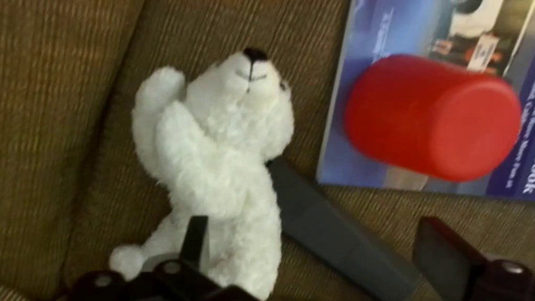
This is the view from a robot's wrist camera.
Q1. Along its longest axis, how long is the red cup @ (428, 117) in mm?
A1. Roughly 102 millimetres.

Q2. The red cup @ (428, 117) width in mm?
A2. Roughly 64 millimetres.

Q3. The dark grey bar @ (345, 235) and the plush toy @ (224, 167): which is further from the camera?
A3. The dark grey bar.

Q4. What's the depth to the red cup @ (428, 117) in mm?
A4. Roughly 201 millimetres.

